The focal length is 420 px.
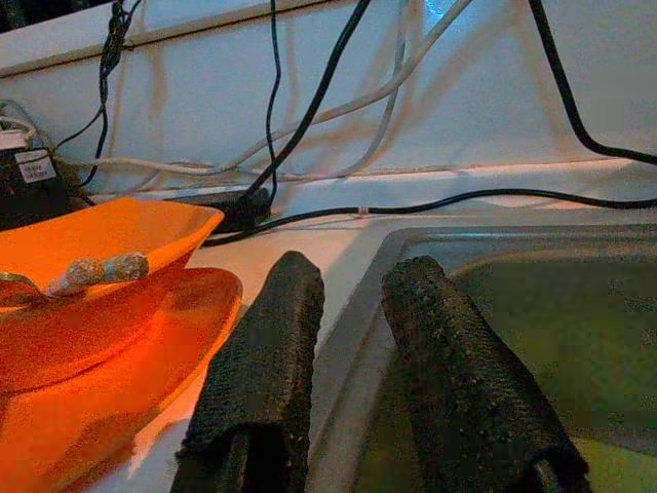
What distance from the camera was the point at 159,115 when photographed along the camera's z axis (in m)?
0.447

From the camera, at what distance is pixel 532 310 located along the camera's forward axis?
0.279m

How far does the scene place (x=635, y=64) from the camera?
0.960 feet

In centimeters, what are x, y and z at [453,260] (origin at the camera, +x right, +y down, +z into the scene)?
(8.4, 1.3, 28.3)

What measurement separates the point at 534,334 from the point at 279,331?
26.5cm

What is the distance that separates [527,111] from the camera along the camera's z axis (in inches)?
13.01

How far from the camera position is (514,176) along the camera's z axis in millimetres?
354

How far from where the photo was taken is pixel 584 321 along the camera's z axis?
10.93 inches

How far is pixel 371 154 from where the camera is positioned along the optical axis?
1.279ft

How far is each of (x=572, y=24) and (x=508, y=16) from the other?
0.043 m

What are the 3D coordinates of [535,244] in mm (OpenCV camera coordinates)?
(143, 2, 287)

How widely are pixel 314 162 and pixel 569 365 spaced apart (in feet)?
0.904

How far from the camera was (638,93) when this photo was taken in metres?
0.299

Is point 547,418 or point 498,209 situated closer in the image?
point 547,418

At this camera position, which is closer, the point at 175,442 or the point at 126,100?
the point at 175,442

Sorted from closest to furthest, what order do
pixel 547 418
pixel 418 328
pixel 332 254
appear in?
pixel 547 418, pixel 418 328, pixel 332 254

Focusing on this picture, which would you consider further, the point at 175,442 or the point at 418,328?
the point at 175,442

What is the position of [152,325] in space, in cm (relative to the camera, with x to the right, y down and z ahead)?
(-10.0, 4.7, 23.2)

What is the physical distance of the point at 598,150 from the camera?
0.272 metres

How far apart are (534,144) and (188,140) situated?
339 mm

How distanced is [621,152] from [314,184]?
9.93 inches

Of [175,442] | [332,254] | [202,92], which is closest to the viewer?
[175,442]

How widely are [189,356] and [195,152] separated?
0.979 feet
